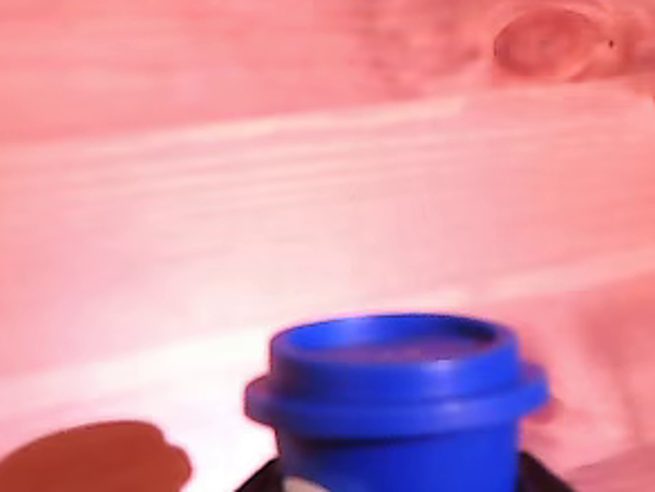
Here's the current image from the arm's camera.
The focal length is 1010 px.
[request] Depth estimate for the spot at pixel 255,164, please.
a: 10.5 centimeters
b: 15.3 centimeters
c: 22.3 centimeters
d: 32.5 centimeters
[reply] c
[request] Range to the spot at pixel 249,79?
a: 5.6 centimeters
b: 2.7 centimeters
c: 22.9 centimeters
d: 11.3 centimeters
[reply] c
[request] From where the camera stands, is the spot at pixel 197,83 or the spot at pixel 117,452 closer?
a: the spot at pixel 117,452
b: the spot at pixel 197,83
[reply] a
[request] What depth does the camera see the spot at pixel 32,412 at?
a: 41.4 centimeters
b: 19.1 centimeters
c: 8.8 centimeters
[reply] b
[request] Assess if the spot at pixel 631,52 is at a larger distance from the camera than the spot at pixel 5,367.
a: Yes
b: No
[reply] a
